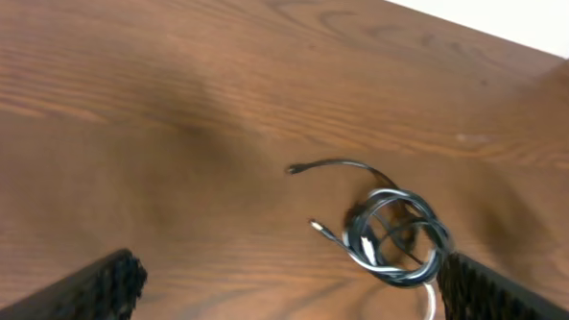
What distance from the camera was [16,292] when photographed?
0.27 meters

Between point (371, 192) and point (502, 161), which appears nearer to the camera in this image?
point (371, 192)

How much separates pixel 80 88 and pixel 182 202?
6.87 inches

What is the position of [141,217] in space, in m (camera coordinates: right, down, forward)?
(-0.149, 0.060, 0.329)

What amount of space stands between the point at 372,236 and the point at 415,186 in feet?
0.42

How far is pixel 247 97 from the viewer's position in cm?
42.9

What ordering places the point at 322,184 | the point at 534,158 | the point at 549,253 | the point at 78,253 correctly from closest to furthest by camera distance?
1. the point at 78,253
2. the point at 322,184
3. the point at 549,253
4. the point at 534,158

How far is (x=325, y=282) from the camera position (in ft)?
1.22

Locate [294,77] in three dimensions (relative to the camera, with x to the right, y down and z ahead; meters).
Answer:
(0.015, -0.125, 0.471)

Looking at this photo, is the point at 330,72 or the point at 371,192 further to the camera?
the point at 330,72

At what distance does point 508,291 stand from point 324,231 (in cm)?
32.9

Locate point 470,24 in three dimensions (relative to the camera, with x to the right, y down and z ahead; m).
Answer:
(0.445, -0.324, 0.725)

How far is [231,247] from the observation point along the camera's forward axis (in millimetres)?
350

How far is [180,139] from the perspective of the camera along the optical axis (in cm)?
37.4

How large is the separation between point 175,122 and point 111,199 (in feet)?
0.37

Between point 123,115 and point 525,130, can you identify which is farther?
point 525,130

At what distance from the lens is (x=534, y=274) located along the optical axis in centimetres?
49.4

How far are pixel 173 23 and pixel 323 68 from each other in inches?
9.13

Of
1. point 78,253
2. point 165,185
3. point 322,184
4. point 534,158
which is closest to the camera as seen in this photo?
point 78,253

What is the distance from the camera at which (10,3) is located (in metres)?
0.36

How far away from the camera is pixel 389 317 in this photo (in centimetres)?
38.3

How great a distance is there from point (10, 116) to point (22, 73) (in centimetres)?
5.3

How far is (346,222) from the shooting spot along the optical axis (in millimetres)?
411
